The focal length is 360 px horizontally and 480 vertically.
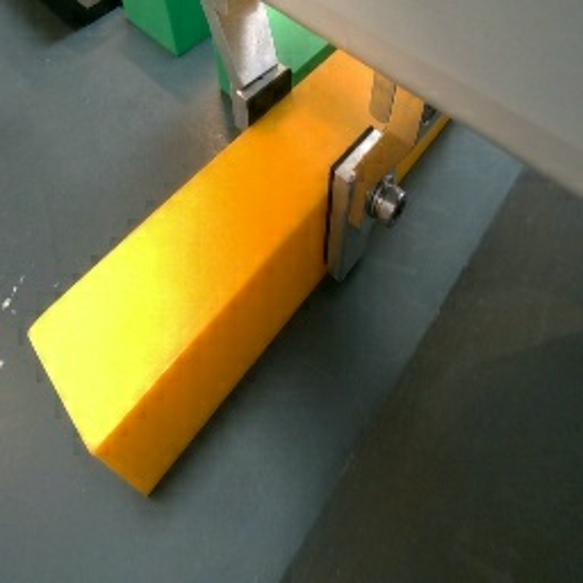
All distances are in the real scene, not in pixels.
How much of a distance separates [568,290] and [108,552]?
142 mm

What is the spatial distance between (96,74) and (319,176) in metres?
0.182

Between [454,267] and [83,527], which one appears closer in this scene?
[83,527]

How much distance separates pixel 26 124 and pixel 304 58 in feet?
0.535

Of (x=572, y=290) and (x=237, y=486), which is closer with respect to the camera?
(x=572, y=290)

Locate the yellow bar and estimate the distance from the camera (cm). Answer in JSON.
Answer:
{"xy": [217, 285], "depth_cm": 9.9}

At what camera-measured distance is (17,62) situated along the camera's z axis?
0.760ft

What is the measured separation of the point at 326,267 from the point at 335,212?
0.085 ft

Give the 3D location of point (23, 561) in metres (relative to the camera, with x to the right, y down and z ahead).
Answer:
(-0.079, 0.061, 0.107)

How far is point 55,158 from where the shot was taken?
0.616 ft

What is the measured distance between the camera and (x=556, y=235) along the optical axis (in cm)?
11.0

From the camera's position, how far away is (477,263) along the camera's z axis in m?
0.129

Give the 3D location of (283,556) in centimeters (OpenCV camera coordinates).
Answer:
(0.0, 5.9, 10.4)

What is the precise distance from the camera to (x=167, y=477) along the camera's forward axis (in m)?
0.115

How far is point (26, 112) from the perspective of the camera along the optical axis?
8.15 inches

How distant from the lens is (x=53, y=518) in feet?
0.366

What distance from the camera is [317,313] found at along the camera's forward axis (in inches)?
5.44

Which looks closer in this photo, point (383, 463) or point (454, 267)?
point (383, 463)
